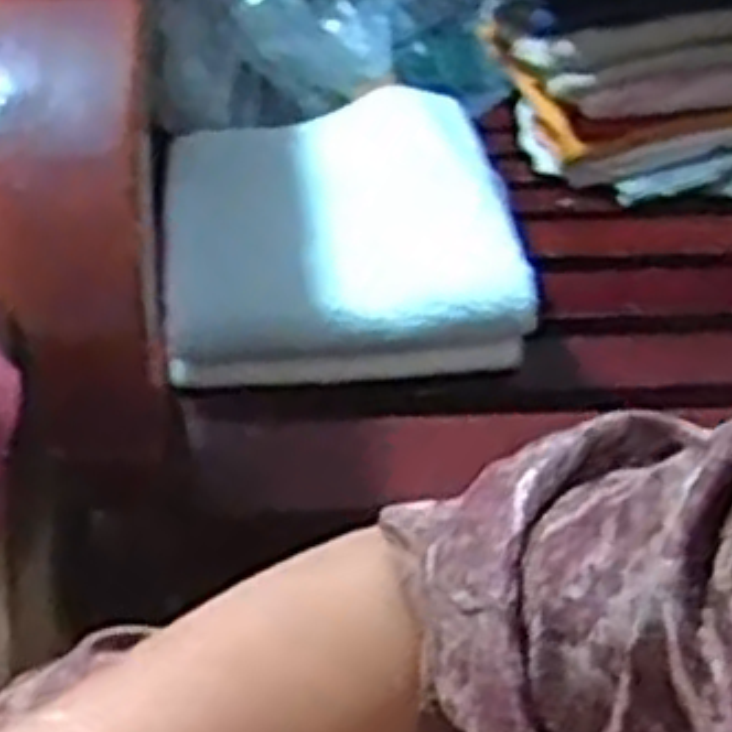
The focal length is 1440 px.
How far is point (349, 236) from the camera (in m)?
0.759
